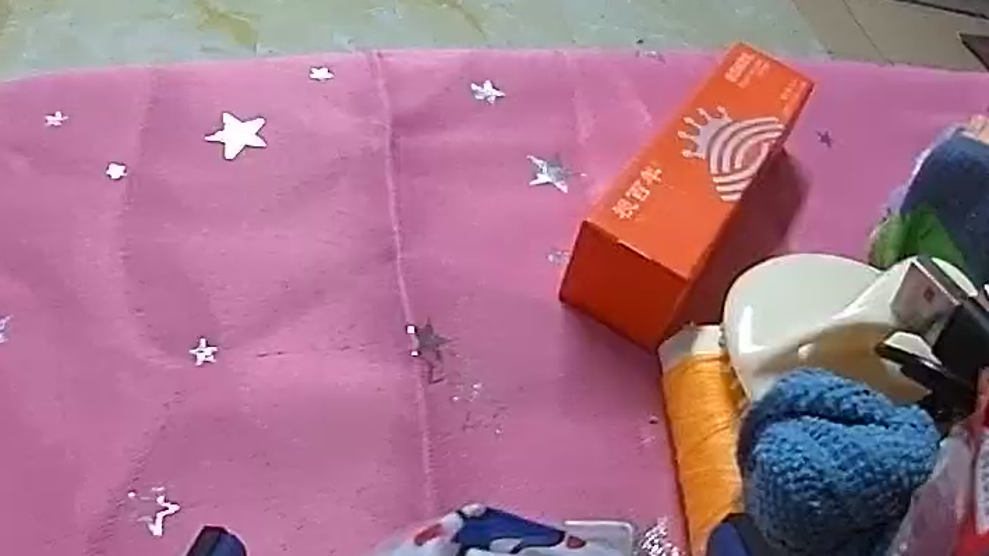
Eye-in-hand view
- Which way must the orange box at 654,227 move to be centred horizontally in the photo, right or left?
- Left.
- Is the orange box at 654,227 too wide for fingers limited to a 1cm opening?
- Yes.
